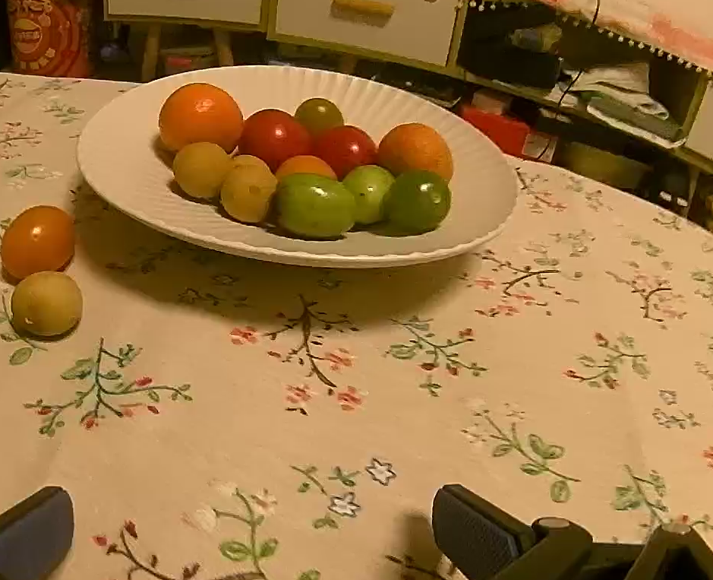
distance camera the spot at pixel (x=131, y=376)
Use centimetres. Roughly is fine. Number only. 18
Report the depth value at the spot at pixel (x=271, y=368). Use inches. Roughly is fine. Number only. 8
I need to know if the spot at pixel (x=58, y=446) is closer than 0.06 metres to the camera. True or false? false
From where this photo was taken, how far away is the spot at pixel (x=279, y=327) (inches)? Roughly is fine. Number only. 8
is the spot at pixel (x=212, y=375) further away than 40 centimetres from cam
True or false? false
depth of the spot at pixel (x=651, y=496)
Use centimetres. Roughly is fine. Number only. 17
